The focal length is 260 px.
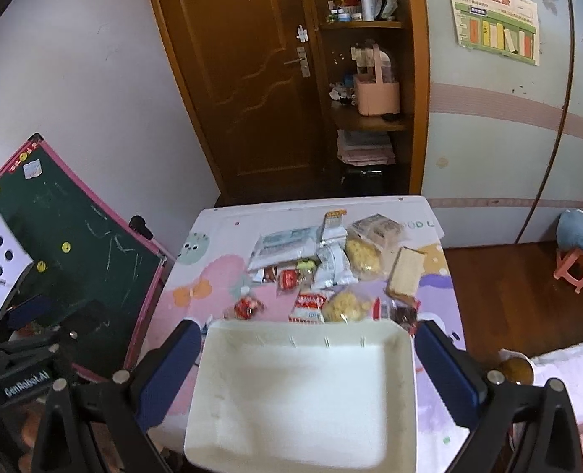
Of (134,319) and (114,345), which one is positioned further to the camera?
(134,319)

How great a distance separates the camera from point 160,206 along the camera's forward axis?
50.46 inches

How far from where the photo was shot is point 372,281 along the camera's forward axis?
48.5cm

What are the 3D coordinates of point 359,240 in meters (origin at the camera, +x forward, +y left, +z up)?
(0.513, -0.139, -0.007)

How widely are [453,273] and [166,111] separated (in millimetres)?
1849

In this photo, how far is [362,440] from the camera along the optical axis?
11.27 inches

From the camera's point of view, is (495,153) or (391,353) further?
(495,153)

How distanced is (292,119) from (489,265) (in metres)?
1.458

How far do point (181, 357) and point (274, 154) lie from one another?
1.706 m

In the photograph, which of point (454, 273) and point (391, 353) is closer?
point (391, 353)

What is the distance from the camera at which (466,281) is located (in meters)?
1.095

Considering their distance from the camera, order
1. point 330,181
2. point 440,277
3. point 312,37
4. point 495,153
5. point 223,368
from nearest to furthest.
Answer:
1. point 223,368
2. point 440,277
3. point 495,153
4. point 312,37
5. point 330,181

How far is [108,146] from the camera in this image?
2.920 feet

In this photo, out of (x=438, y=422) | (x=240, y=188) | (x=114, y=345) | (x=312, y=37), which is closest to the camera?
(x=438, y=422)

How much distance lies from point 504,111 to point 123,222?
147.0 cm

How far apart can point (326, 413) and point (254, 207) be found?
0.562 metres

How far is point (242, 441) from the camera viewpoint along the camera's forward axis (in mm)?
316

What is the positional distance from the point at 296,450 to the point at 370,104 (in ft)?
3.674

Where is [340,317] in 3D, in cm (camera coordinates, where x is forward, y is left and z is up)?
(42.2, -8.3, -14.0)

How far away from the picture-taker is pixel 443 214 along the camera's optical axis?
1.085 metres

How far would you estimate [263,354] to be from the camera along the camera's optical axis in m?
0.421

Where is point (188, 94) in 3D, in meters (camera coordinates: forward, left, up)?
(1.379, 0.673, 0.920)

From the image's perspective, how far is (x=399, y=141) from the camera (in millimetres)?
1027
